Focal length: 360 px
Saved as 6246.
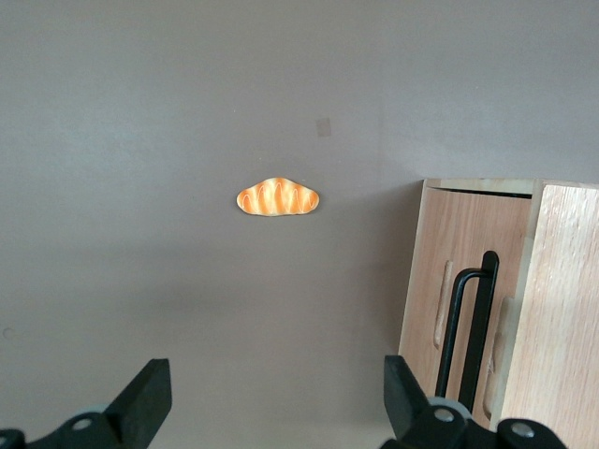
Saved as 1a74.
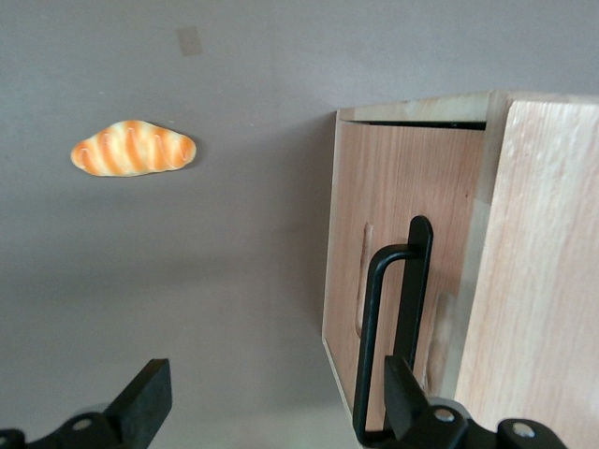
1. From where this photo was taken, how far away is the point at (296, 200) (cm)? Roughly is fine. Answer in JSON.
{"estimate_cm": 49}
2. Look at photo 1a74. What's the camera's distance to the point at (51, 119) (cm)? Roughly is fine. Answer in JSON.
{"estimate_cm": 42}
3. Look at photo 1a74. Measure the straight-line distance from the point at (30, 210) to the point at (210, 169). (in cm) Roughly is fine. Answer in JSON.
{"estimate_cm": 22}
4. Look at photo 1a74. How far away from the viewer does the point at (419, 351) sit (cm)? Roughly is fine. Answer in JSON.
{"estimate_cm": 25}
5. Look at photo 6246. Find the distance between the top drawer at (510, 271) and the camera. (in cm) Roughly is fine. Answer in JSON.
{"estimate_cm": 34}
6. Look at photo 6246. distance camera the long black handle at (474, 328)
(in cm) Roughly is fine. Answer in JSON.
{"estimate_cm": 39}
